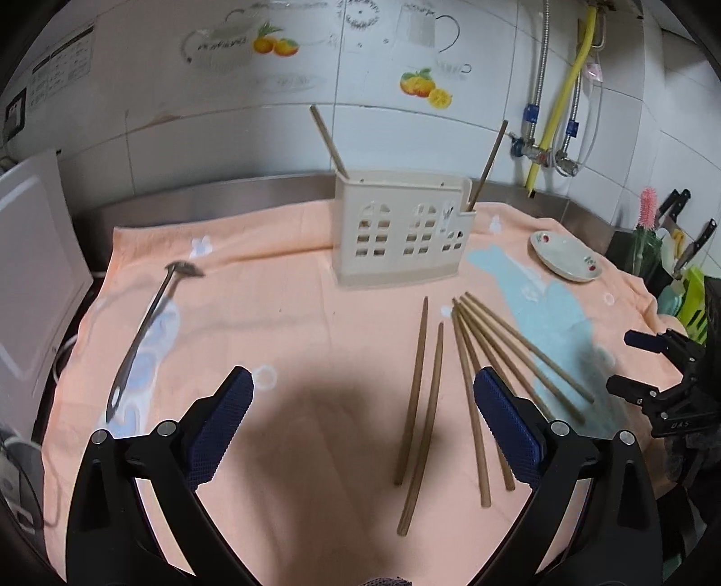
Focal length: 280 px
cream utensil holder position in the image: (401, 235)
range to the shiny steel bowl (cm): Shiny steel bowl not visible
deeper object, the small white dish vs the spot at (431, 447): small white dish
pixel of the metal slotted spoon: (144, 329)
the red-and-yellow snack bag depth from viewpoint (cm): Not in this picture
